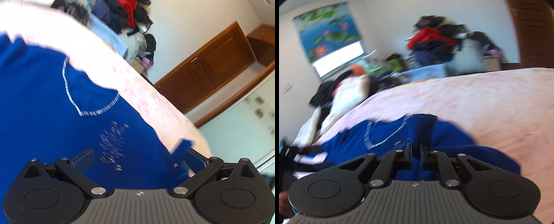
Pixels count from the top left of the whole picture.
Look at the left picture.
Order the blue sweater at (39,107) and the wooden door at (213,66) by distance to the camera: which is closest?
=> the blue sweater
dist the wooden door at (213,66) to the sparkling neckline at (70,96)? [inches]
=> 92.2 in
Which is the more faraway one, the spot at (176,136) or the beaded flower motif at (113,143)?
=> the spot at (176,136)
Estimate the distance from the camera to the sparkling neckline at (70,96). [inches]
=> 10.0 in
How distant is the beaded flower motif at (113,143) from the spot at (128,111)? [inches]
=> 5.2 in
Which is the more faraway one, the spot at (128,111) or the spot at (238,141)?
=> the spot at (238,141)
